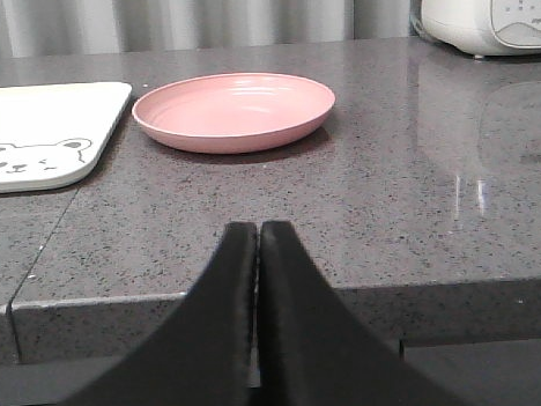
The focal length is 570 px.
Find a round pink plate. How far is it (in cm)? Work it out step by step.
Position in the image: (228, 112)
Opposite edges: (133, 113), (327, 113)
Span in the image = 327 - 133 = 194 px
Physical span ~ 18.2 cm
Depth = focal length * physical span / span in the image = 570 * 18.2 / 194 = 53.5 cm
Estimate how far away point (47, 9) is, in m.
0.92
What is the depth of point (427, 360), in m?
0.35
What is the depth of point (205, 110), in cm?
59.4
